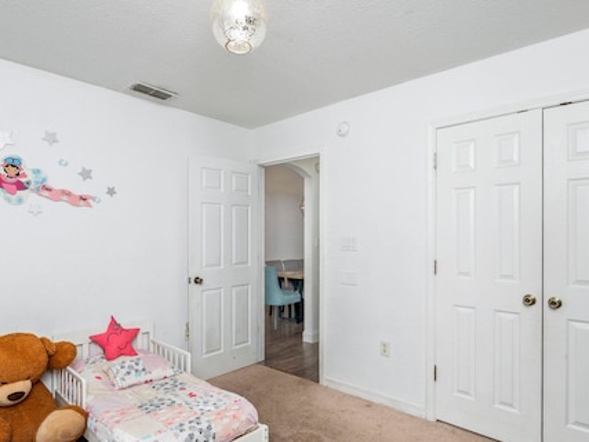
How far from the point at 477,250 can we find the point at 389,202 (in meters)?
0.72

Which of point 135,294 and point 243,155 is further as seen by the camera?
point 243,155

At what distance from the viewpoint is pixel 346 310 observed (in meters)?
3.21

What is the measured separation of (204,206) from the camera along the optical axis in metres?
3.48

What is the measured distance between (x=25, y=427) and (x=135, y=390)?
1.96 feet

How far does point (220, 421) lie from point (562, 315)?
2.03m

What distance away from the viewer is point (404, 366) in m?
2.84

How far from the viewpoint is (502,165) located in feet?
8.20

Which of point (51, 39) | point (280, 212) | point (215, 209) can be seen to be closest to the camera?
point (51, 39)

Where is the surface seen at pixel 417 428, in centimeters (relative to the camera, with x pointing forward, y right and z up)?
(257, 83, -141)

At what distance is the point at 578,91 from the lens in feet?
7.44

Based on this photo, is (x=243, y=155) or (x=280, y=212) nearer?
(x=243, y=155)

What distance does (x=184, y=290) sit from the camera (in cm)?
336

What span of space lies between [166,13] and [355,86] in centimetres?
151

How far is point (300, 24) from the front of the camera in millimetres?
2098

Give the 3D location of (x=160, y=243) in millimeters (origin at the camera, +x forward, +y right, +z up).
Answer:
(3223, -1161, -201)

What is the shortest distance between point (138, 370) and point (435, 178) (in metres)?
2.41

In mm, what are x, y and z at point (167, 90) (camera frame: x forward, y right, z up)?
(2971, -995, 1008)

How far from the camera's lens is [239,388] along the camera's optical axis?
10.4 ft

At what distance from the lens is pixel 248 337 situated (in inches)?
150

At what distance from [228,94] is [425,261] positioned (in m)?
1.98

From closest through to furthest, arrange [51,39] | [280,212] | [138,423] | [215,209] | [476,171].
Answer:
[138,423] → [51,39] → [476,171] → [215,209] → [280,212]

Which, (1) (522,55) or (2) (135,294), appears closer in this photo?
(1) (522,55)
